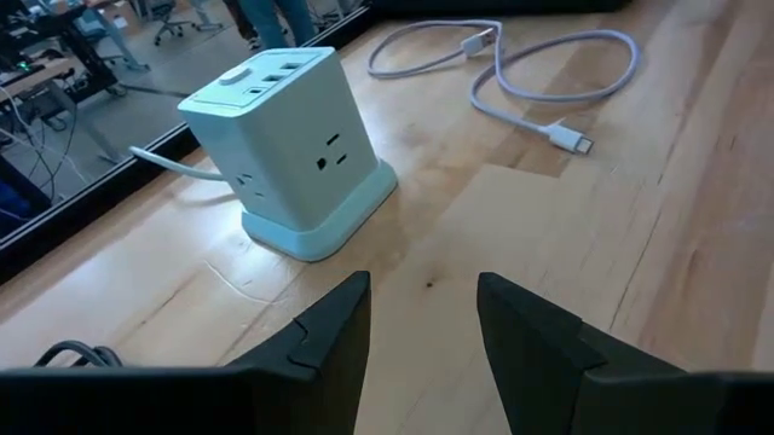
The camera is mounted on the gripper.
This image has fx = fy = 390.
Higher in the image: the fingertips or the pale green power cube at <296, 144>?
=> the pale green power cube at <296, 144>
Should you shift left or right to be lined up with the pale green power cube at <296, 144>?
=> left
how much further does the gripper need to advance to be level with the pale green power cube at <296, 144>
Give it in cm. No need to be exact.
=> 9
